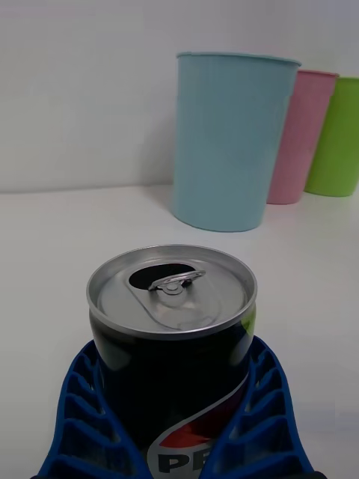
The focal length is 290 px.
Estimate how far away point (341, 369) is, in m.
0.223
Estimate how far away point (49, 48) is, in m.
0.447
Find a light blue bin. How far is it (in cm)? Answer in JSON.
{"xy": [229, 125], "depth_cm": 36.2}
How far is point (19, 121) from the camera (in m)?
0.476
